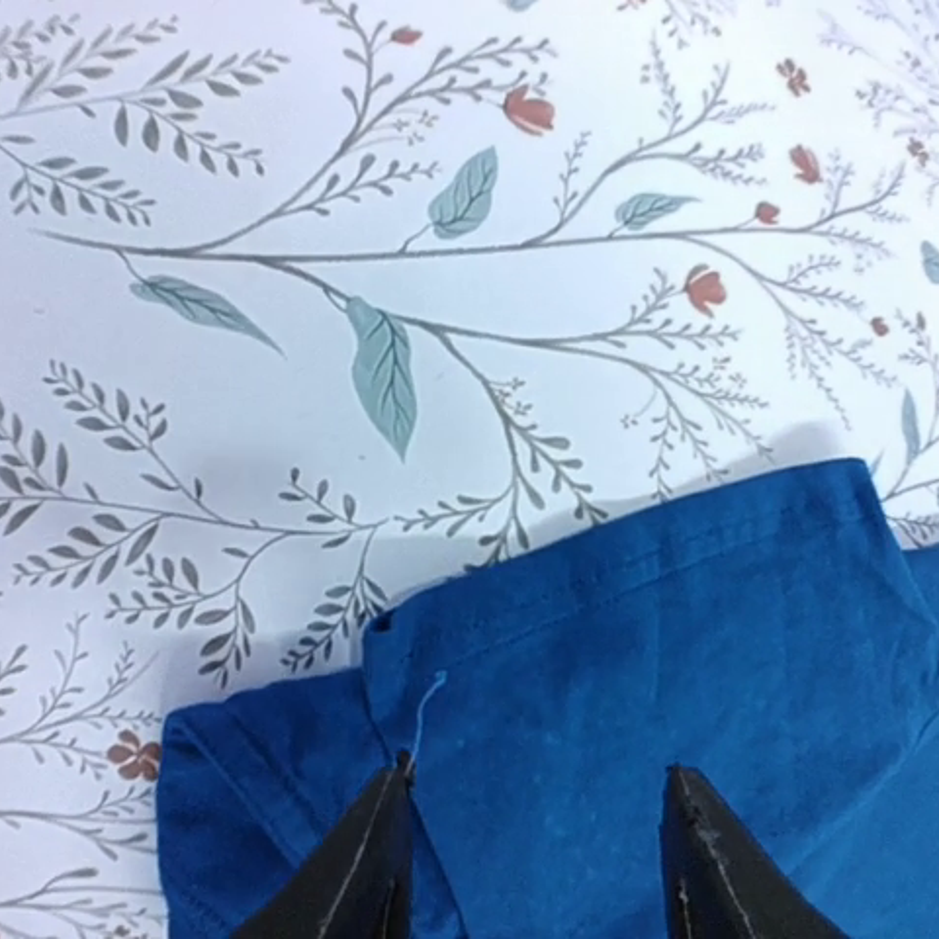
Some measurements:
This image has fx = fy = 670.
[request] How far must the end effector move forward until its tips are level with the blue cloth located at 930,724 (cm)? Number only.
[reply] 7.3
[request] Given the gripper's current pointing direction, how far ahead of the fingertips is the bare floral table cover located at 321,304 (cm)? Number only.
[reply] 9.2
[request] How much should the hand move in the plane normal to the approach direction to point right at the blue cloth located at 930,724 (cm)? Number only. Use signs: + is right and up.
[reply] [13.7, -8.0]
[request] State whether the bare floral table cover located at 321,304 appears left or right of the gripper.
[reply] left
